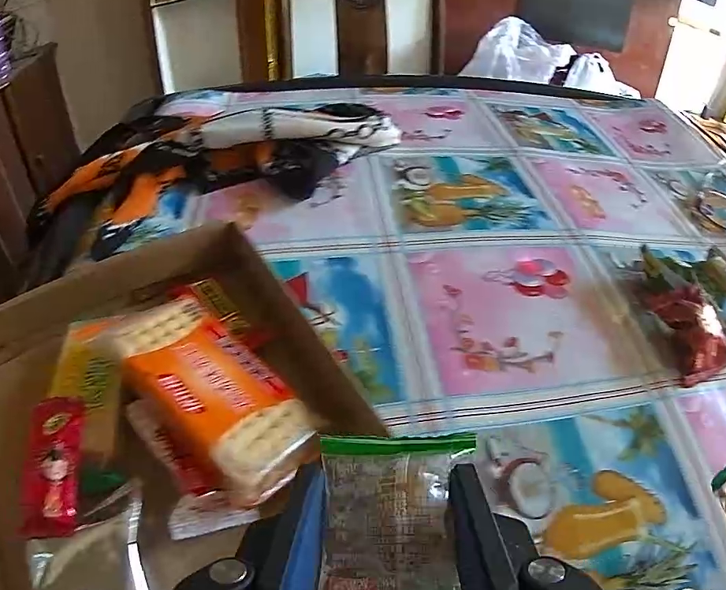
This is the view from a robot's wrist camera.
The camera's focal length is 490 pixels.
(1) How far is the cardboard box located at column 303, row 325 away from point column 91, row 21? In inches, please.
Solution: 62.6 inches
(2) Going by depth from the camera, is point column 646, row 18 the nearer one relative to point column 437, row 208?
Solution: No
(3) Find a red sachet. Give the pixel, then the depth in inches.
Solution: column 53, row 466, 6.7 inches
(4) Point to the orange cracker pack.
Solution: column 225, row 395
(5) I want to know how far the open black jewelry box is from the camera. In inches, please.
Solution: Not in frame
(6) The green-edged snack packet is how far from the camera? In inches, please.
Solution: 4.3 inches
